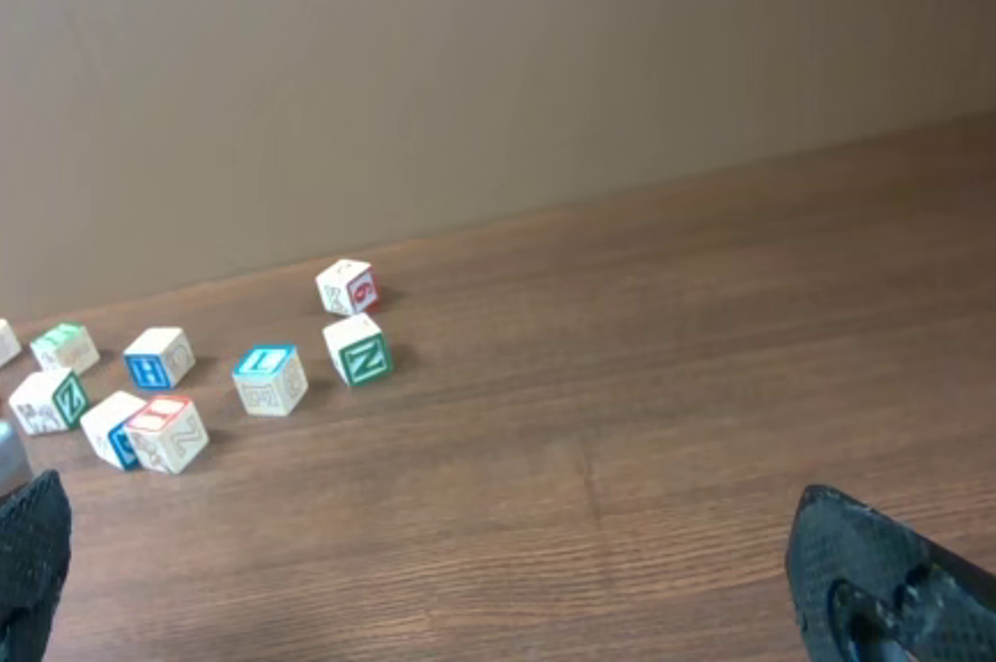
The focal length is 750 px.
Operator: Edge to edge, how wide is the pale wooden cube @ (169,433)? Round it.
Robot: 4 centimeters
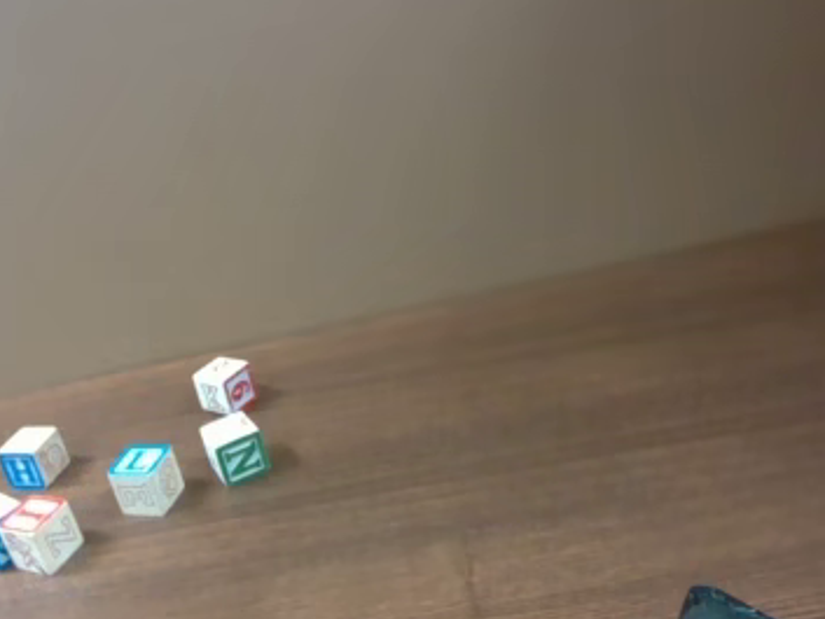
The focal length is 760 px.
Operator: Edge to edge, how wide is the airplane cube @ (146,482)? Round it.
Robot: 4 centimeters
